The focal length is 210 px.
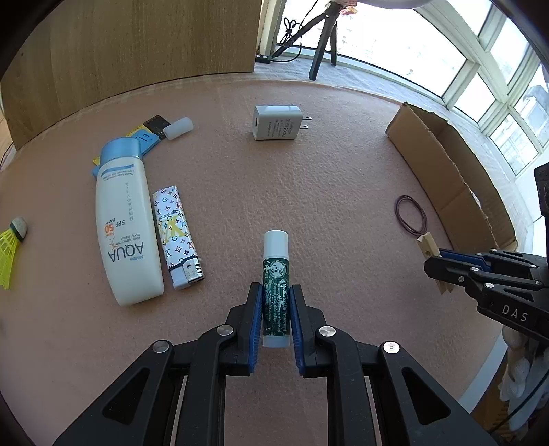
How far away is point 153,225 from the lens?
0.14 m

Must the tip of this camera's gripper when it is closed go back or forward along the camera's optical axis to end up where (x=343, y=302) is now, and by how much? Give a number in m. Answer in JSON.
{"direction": "forward", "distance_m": 0.019}

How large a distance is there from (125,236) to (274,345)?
4.60 inches

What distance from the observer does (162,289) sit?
122 mm

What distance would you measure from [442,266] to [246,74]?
0.40 meters

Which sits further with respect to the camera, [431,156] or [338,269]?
[431,156]

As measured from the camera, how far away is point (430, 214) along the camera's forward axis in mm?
214

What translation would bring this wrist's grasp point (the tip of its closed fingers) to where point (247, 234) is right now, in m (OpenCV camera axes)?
(-0.021, -0.034, 0.029)

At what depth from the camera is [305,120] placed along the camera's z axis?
243 mm

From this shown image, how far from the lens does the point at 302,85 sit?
29.6cm

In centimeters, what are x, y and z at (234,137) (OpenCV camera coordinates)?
(-4.4, -10.3, 20.5)

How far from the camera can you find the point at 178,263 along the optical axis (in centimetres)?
13.0

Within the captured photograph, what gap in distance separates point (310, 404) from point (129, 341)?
0.13m

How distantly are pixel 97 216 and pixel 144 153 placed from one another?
9.1 cm

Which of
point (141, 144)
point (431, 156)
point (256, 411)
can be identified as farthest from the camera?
point (431, 156)

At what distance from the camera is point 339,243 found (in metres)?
0.17

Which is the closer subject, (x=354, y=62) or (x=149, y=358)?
(x=149, y=358)

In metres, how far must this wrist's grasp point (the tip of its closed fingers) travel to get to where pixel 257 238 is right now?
0.04

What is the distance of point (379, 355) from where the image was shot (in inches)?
2.57

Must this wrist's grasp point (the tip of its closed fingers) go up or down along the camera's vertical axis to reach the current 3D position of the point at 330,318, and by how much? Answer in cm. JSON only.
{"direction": "down", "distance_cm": 2.7}

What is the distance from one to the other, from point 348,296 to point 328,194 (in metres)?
0.09

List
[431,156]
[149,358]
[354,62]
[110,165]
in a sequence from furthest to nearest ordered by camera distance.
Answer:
[354,62] → [431,156] → [110,165] → [149,358]

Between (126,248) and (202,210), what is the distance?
68mm

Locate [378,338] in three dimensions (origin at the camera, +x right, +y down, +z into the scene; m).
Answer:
(0.082, 0.083, 0.140)

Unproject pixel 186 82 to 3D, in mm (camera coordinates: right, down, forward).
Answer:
(-145, -247, 256)

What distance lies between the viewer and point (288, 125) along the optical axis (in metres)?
0.20

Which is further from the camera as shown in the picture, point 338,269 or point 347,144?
point 347,144
